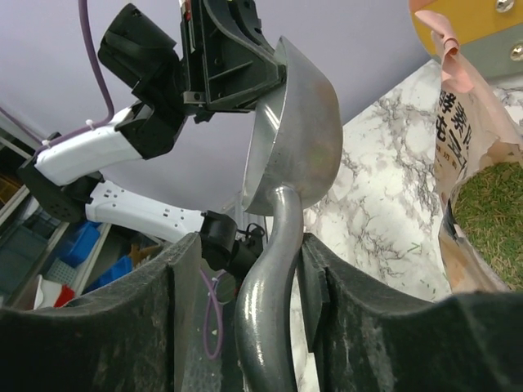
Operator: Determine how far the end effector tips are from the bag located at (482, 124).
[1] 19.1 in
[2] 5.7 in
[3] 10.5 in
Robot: 2
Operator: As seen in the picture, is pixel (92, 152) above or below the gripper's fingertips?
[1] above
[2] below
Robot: 1
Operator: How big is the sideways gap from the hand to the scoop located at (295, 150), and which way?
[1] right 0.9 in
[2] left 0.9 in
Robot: 1
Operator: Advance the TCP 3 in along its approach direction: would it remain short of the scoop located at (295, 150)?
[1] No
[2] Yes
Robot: 1
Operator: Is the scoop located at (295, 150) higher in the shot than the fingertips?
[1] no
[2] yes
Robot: 2
